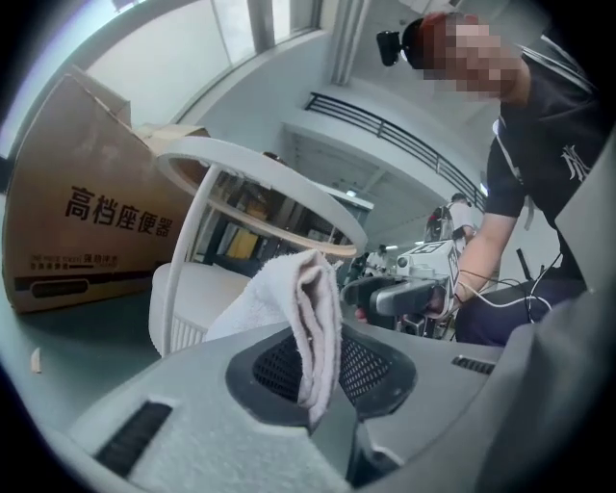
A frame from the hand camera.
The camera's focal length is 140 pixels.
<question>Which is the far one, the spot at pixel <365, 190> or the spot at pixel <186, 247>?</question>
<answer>Farther: the spot at pixel <365, 190></answer>
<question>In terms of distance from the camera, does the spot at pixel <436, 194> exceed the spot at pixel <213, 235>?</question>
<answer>Yes</answer>
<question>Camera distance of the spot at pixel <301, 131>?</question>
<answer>About 2.18 m.</answer>
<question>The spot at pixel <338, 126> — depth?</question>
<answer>Somewhere near 2.12 m.</answer>
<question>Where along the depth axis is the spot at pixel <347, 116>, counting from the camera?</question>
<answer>It's about 2.38 m away.</answer>
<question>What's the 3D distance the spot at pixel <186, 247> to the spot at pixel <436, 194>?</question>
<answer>About 3.45 m.</answer>
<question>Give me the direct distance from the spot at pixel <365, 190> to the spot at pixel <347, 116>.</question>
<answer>~1.75 m</answer>
